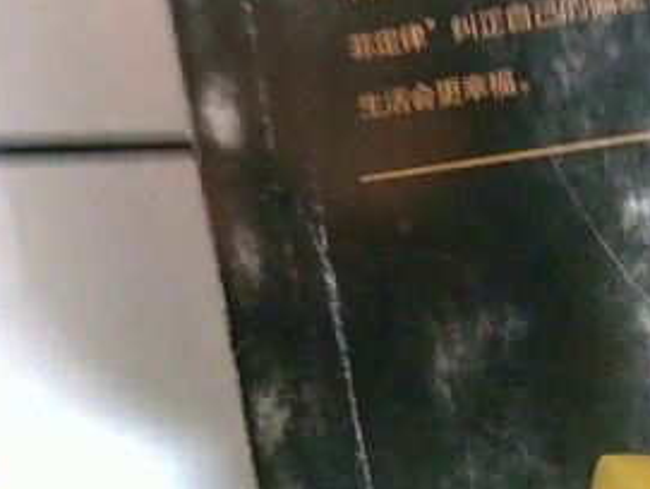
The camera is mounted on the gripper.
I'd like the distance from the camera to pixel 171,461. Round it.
roughly 16 centimeters
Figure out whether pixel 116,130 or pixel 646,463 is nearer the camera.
pixel 646,463
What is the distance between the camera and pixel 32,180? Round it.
roughly 16 centimeters
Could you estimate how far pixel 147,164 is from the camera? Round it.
roughly 17 centimeters
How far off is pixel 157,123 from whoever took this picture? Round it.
roughly 17 centimeters
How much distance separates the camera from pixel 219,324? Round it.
roughly 17 centimeters
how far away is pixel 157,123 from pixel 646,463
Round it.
roughly 11 centimeters
